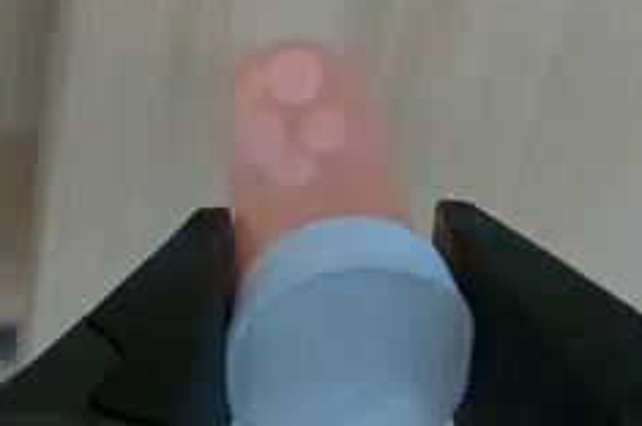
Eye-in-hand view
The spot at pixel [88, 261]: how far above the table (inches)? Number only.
0.0
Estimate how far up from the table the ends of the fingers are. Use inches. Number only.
2.5
